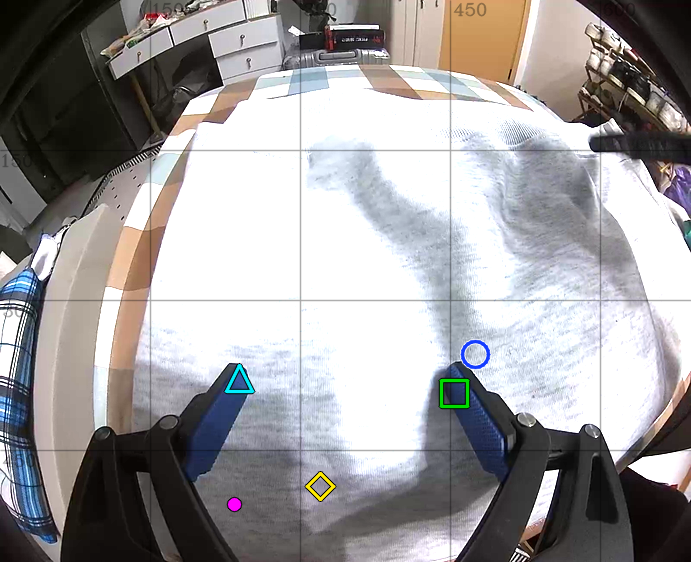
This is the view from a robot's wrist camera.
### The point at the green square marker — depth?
Approx. 0.10 metres.

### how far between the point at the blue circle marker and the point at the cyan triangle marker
Approx. 0.11 metres.

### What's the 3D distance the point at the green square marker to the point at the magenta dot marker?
Approx. 0.11 metres.

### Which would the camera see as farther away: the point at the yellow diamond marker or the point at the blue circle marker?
The point at the blue circle marker.

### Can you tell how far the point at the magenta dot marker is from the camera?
Approx. 0.08 metres.

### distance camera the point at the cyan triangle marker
Approx. 0.10 metres.

